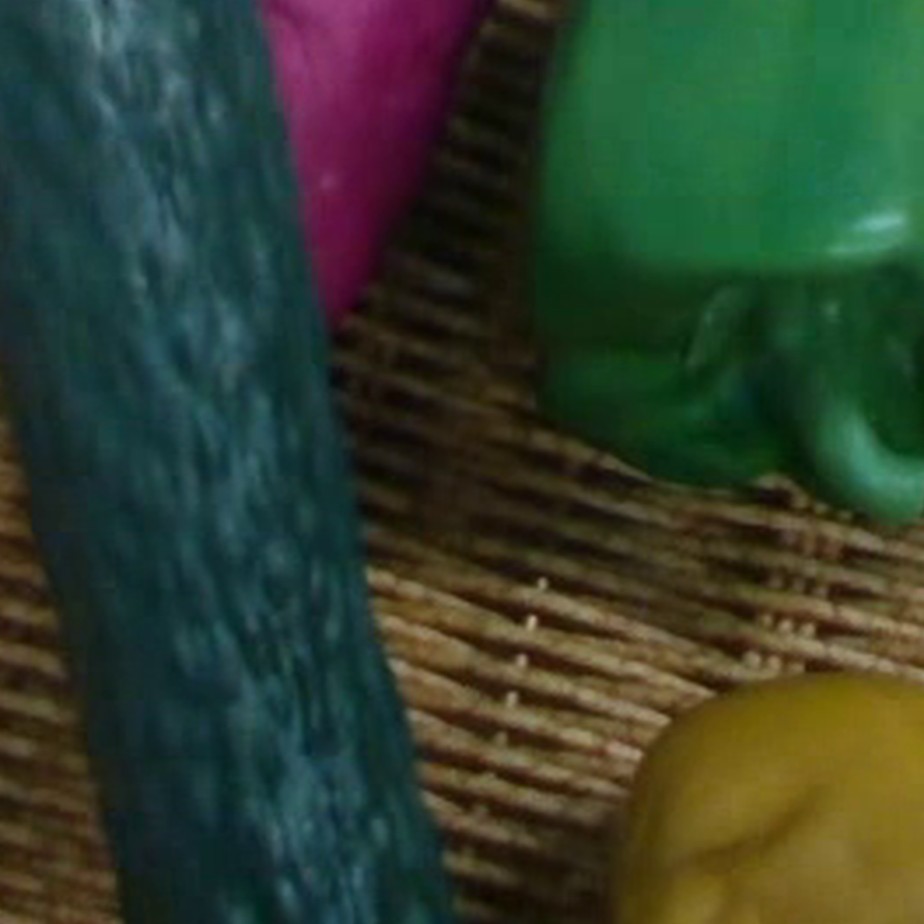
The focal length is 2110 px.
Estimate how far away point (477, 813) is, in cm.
26.3
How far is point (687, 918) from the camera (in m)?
0.206
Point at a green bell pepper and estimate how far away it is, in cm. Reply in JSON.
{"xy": [841, 218], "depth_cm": 21.0}
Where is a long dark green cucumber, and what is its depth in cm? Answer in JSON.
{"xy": [85, 54], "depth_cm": 20.3}
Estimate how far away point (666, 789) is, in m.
0.216
